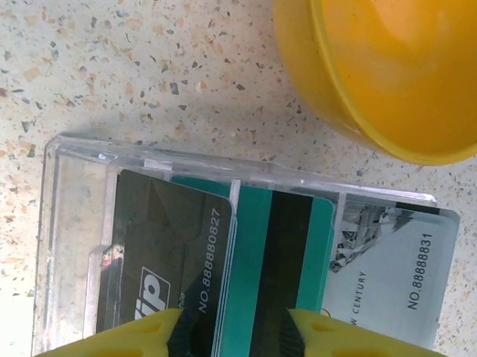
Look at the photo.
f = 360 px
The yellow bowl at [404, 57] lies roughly 14 centimetres from the fingertips.
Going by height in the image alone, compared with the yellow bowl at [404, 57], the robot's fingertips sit lower.
